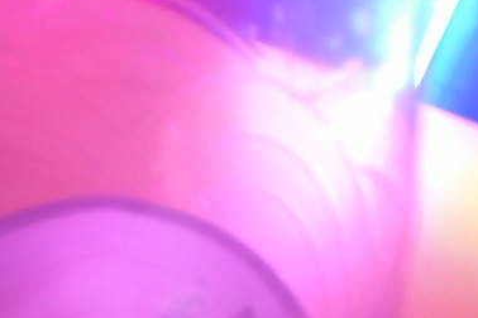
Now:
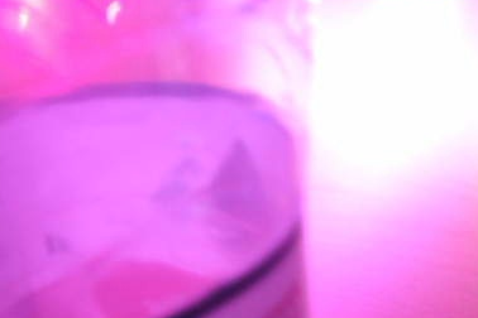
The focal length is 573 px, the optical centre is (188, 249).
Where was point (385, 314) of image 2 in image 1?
out of view
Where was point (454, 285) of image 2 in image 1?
out of view
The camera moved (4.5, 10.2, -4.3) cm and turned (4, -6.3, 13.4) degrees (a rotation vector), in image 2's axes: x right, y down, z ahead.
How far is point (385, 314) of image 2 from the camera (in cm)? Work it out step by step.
In image 1: out of view, so can't triangulate
Depth ≈ 22.8 cm
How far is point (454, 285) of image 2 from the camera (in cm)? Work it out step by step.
In image 1: out of view, so can't triangulate
Depth ≈ 23.6 cm
